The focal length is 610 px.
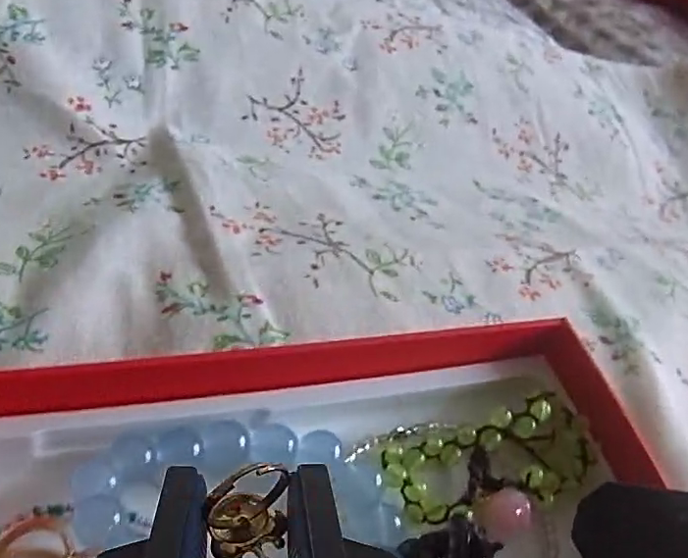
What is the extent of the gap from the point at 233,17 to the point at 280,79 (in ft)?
0.148

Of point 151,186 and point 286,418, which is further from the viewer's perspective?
point 151,186

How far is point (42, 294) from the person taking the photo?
22.7cm

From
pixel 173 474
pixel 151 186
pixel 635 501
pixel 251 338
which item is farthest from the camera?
pixel 151 186

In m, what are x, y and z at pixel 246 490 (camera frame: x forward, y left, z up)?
(0.126, 0.017, -0.038)

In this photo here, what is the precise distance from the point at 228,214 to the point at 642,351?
0.184 m

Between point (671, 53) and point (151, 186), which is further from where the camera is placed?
point (671, 53)

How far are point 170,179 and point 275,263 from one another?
0.075m

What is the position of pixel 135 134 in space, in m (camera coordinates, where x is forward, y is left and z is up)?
(0.334, 0.099, 0.070)

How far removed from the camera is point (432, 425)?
184 mm

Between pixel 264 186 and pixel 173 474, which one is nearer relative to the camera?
pixel 173 474

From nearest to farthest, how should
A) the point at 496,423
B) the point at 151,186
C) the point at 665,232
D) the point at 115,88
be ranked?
1. the point at 496,423
2. the point at 151,186
3. the point at 115,88
4. the point at 665,232

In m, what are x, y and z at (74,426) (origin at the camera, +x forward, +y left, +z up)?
(0.152, 0.060, -0.033)

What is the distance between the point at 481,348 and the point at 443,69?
274 millimetres

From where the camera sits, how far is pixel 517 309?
0.955ft

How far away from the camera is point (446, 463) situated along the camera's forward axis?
0.174 meters

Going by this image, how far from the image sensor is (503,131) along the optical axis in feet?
1.410

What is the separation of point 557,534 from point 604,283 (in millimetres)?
177

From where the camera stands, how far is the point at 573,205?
0.415m

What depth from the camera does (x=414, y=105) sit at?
16.08 inches

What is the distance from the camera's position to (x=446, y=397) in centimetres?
18.9

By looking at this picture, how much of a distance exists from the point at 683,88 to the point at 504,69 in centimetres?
17.3

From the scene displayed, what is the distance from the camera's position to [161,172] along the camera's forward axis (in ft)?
1.041
